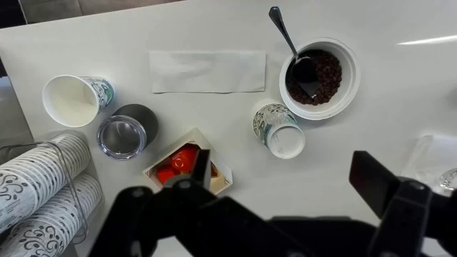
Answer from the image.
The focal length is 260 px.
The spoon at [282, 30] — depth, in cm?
Close to 49.6 cm.
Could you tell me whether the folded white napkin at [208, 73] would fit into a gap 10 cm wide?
yes
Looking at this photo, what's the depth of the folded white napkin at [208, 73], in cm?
The camera is 53.7 cm from the folded white napkin at [208, 73].
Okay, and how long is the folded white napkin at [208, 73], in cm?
close to 23.5 cm
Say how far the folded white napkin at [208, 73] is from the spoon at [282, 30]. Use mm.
About 165 mm.
